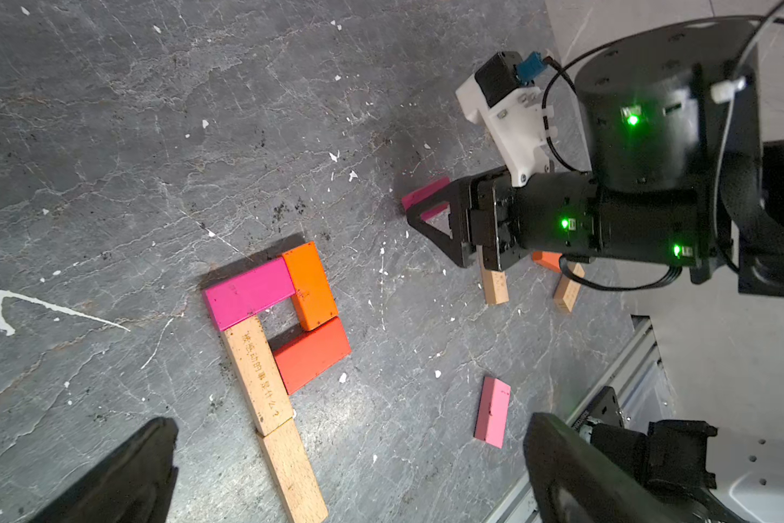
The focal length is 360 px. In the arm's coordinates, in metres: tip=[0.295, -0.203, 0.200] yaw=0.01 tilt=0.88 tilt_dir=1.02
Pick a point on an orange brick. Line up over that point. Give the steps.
Orange brick: pixel (313, 299)
Going straight down, the gripper lands at: (203, 375)
Gap right in the picture ≈ 0.073 m
Gap up in the picture ≈ 0.049 m
Picture right, in the arm's axes = (cos(yaw), sin(yaw)) = (cos(0.01), sin(0.01)) = (1.000, 0.010)
Picture up, in the arm's axes = (-sin(yaw), cos(yaw)) = (-0.010, 1.000)
Move = gap right × picture right + gap up × picture up = 0.073 × (1.000, 0.010) + 0.049 × (-0.010, 1.000) = (0.073, 0.050) m
Goal = tip + move = (0.295, -0.203) + (0.073, 0.050) = (0.368, -0.153) m
Length of the move = √(0.073² + 0.050²) = 0.088 m
Already lined up (within 0.02 m)? 0.088 ≥ 0.02, so no
